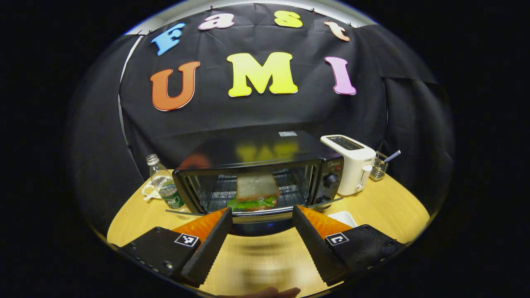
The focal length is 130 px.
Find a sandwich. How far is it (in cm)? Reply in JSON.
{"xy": [258, 193], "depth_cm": 26.0}
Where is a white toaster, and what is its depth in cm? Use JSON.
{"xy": [357, 153], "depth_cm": 27.7}
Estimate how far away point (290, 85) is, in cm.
53.1
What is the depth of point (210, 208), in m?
0.269
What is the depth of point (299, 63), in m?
0.500
